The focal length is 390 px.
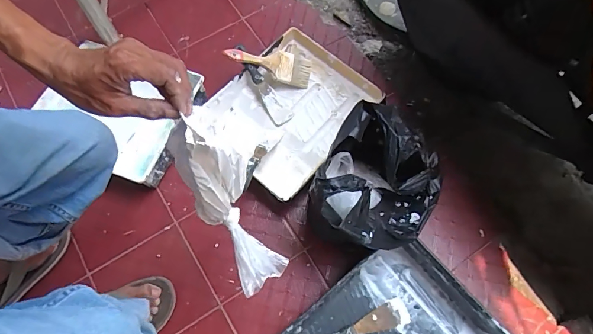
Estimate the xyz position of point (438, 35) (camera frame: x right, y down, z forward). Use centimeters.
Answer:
(29.6, -27.3, 80.6)

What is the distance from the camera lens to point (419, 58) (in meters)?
1.004

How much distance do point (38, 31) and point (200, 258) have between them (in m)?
0.566

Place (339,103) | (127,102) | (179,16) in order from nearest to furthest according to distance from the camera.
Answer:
(127,102) → (339,103) → (179,16)

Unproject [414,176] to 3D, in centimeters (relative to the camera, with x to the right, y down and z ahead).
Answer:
(21.7, 1.8, 71.0)

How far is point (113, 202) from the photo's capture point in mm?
868

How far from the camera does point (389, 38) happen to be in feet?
3.450

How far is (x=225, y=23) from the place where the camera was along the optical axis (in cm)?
107.2

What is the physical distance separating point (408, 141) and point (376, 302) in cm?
32.3

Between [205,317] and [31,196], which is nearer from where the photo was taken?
[31,196]

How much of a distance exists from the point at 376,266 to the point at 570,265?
40.9 centimetres

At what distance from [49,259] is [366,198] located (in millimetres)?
670

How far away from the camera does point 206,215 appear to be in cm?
57.1

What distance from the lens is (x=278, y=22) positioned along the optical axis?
103.4 cm

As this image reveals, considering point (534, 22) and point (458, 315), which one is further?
point (458, 315)

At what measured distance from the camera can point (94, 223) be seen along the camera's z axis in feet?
2.799

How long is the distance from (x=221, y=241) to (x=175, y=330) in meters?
0.193

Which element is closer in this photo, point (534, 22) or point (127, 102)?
point (127, 102)

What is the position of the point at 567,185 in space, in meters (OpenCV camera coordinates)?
(0.608, 0.042, 0.867)

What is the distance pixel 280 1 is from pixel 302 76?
10.97 inches

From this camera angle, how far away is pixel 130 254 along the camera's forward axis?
2.748 ft

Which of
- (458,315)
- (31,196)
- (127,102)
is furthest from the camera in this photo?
(458,315)

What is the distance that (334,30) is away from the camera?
1053mm
